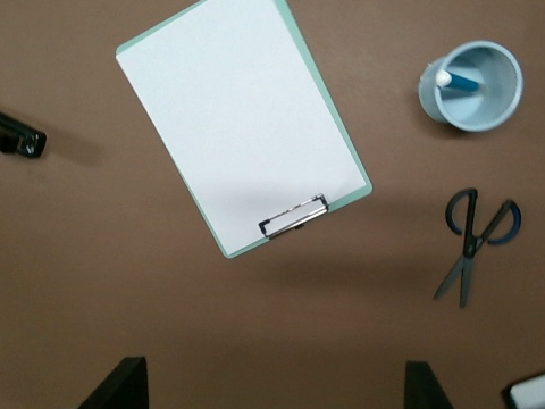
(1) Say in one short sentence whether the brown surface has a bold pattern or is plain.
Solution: The brown surface is plain, with only soft shadows on it.
(2) how far ahead along the gripper direction is the blue marker seen at (459, 81)
[m] Leave out the unit.
Solution: 0.332
(3) can u tell if the blue marker seen at (459, 81) is left or right of gripper
Solution: right
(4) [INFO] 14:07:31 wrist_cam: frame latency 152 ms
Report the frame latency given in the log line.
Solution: 152 ms
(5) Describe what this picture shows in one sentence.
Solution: A clipboard holding blank white paper, a pair of scissors and a light blue cup with a marker in it lie on a brown surface, with dark gripper fingers at the bottom edge and parts of other objects at the sides.
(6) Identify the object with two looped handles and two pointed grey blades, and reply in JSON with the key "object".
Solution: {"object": "scissors"}
(7) In the image, to point at the blue marker seen at (459, 81), up or down for the end effector?
Solution: up
